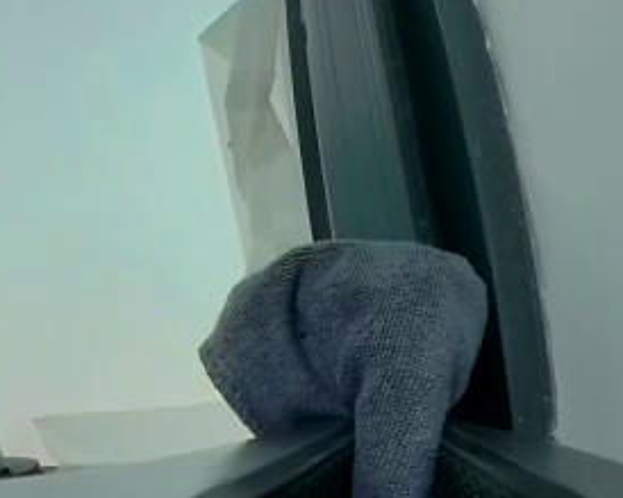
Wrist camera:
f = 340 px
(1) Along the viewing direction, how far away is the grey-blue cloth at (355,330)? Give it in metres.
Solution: 0.100 m
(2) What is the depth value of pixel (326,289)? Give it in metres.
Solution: 0.108 m
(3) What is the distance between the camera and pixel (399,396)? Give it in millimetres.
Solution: 90 mm
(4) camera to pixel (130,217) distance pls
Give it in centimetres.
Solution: 30.6 cm
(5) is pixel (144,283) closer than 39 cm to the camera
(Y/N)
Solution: Y
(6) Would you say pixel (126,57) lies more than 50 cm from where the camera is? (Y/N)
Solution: N
